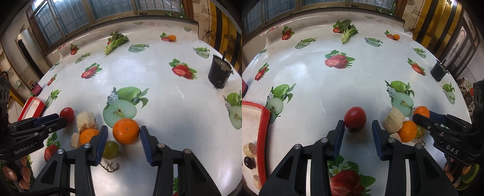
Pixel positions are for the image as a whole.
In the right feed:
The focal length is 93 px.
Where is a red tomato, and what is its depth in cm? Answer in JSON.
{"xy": [355, 119], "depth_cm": 11.3}
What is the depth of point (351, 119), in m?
0.11
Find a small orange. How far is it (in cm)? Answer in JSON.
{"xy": [396, 36], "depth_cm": 36.8}
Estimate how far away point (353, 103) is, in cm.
15.9
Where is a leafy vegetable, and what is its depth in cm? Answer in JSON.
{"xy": [348, 32], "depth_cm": 27.2}
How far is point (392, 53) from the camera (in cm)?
28.6
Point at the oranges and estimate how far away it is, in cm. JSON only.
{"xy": [407, 131], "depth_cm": 11.6}
